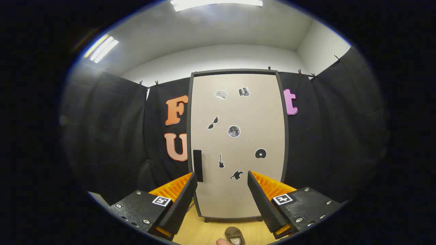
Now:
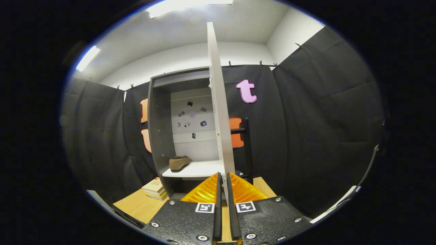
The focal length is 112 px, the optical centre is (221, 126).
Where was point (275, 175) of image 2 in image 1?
hidden
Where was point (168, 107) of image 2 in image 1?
hidden
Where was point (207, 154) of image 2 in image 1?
hidden
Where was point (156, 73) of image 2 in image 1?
[183, 74]
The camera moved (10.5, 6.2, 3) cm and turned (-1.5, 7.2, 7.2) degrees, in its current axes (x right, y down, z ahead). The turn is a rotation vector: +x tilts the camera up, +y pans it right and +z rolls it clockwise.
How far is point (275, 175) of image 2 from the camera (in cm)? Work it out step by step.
Match in image 1: hidden, so can't triangulate
Estimated depth ≈ 90.7 cm
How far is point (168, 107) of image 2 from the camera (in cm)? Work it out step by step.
Match in image 1: hidden, so can't triangulate
Estimated depth ≈ 71.1 cm
